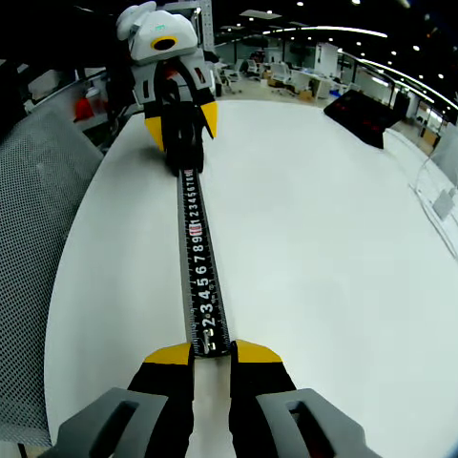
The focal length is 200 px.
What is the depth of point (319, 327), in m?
0.127
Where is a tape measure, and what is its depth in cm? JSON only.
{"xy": [209, 334], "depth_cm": 12.1}
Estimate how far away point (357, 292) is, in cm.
13.8
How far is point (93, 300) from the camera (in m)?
0.148
